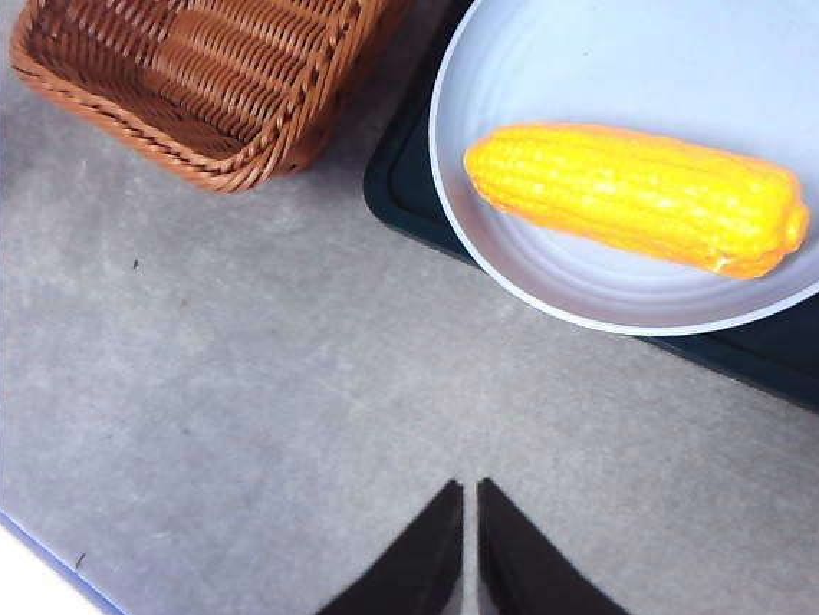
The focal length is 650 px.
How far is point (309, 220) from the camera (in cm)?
33.3
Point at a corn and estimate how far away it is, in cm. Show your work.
Location: (661, 197)
Endpoints: (470, 149), (804, 232)
Apparent size = sqrt((804 - 470)^2 + (232 - 149)^2) = 344 px
Real size: about 13.4 cm
Depth = focal length * real size / apparent size = 650 * 13.4 / 344 = 25.3 cm
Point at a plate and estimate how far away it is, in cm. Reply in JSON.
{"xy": [802, 85], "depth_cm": 27.1}
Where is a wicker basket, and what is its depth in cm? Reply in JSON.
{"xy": [227, 92], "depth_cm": 35.2}
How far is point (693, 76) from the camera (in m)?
0.29
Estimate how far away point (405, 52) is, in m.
0.34
